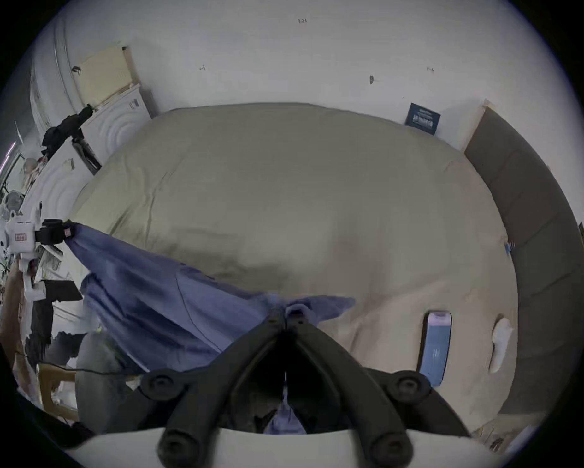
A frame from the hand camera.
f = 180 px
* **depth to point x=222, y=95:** 86.9 cm
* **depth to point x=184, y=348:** 23.5 cm
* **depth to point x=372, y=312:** 27.3 cm
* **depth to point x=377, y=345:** 24.4 cm
